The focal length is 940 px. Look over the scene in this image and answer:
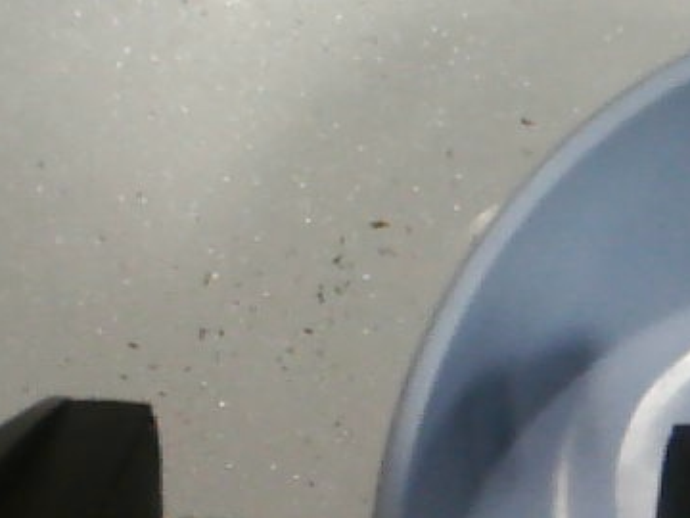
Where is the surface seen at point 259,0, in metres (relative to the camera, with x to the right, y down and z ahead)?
(-0.015, -0.045, 0.167)

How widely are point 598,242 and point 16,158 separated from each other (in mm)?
99

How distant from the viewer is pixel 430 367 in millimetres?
104

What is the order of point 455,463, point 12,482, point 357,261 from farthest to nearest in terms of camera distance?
1. point 357,261
2. point 455,463
3. point 12,482

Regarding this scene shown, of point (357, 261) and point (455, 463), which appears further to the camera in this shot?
point (357, 261)

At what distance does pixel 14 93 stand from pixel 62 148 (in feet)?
0.041

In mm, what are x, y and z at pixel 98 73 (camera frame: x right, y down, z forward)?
(-42, -32, 167)

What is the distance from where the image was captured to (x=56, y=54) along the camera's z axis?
0.167 m

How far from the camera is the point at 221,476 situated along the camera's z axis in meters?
0.161

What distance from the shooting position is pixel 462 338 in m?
0.108

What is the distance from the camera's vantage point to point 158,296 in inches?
6.43

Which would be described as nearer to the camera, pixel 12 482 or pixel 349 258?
pixel 12 482

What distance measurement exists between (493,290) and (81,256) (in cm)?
8.2

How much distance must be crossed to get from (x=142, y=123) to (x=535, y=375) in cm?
7.9

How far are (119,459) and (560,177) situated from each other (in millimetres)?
56

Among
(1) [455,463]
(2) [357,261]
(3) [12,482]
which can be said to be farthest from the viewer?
(2) [357,261]

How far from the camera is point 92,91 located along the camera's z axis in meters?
0.167

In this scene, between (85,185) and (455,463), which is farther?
(85,185)

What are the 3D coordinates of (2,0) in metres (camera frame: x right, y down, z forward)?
(-0.058, -0.044, 0.169)

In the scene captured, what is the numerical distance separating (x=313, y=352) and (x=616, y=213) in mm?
59

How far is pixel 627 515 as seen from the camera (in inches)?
6.20

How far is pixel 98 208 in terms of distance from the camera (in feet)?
0.541

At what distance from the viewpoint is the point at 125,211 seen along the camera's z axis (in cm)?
16.5
